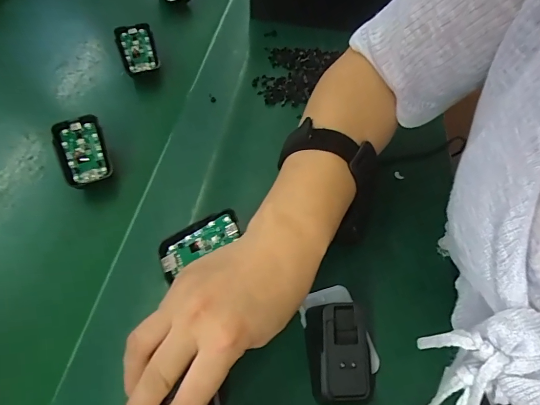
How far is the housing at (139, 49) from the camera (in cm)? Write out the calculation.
Endpoints: (131, 25), (142, 72)
Physical size: about 6.0 cm
Size in pixels = sqrt((142 - 131)^2 + (72 - 25)^2) = 48 px
Focal length: about 380 px
Distance from the camera = focal length * physical size / size in pixels = 380 * 6.0 / 48 = 47.5 cm
